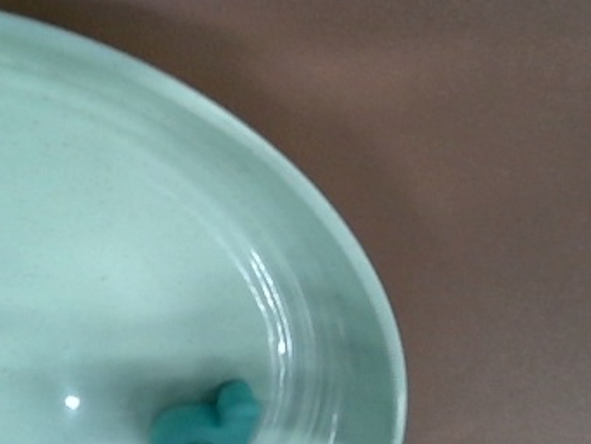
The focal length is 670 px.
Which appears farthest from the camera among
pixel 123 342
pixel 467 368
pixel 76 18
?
pixel 467 368

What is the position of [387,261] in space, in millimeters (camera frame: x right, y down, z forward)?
(22, 10, 161)

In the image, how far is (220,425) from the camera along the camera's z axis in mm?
169

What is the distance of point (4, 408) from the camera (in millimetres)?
163

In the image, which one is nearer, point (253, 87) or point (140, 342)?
point (253, 87)

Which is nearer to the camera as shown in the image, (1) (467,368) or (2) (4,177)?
(2) (4,177)

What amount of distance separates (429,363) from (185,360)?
0.211 ft

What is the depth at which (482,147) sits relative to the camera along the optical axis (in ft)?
0.491

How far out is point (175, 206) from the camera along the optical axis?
14.3 centimetres

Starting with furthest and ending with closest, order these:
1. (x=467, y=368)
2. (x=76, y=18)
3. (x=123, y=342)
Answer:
(x=467, y=368), (x=123, y=342), (x=76, y=18)

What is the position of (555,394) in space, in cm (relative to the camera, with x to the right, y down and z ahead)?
(7.3, 4.9, 19.0)

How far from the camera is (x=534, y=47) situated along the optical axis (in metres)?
0.140

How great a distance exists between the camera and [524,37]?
0.139 meters

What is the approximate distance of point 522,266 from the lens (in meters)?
0.167

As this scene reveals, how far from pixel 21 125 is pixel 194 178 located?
0.117 feet

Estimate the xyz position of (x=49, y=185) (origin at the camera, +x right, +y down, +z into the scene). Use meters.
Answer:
(-0.051, -0.008, 0.137)

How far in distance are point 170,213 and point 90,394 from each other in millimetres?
56

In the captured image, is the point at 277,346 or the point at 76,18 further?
the point at 277,346

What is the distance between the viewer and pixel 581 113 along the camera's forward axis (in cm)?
14.9

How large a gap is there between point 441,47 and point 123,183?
0.071m

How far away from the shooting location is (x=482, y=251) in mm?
163

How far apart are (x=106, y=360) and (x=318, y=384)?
5.2 cm
